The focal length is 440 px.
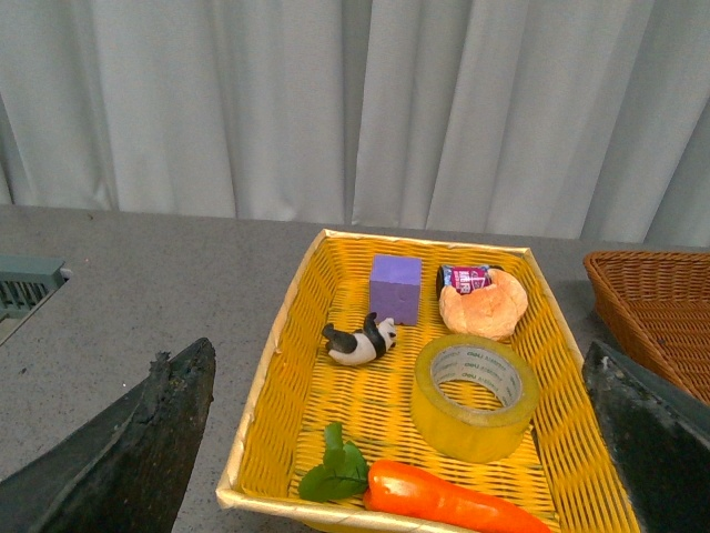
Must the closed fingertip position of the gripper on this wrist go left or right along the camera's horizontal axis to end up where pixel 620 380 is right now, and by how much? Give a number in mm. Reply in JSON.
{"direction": "right", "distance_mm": 42}

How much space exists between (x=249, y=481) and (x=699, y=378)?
0.47m

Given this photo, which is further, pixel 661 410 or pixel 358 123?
pixel 358 123

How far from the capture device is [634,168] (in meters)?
0.69

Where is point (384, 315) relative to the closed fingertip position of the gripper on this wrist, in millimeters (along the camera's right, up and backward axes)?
(24, -31, -408)

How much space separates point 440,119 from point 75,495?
65.8 cm

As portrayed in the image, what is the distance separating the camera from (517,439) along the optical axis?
1.224 ft

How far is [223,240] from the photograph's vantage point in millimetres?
676

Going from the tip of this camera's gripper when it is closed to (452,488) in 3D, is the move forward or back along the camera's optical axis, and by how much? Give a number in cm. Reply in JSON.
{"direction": "forward", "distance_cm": 22.5}

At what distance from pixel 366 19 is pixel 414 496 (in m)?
0.57

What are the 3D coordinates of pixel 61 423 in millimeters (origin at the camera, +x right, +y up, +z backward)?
(-264, -136, -396)

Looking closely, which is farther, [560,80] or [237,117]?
[237,117]

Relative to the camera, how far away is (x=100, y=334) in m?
0.49

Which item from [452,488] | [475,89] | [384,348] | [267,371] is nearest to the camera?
[452,488]

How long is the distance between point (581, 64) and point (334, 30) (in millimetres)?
335

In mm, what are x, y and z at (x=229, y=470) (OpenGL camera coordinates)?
(-82, -128, -287)

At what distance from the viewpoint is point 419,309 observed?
542 mm

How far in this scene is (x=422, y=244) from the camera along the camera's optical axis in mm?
579

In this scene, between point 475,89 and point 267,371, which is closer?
point 267,371

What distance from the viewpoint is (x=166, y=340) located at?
0.49 m

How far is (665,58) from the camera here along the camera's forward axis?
605mm

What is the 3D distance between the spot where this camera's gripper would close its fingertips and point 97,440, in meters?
0.06

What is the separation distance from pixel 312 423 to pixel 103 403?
201 millimetres

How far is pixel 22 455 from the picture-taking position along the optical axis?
36.9 cm

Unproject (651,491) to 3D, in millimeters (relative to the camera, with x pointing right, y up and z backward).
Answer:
(54, -40, -80)

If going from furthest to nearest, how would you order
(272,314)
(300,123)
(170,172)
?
1. (170,172)
2. (300,123)
3. (272,314)

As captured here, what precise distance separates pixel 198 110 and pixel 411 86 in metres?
0.31
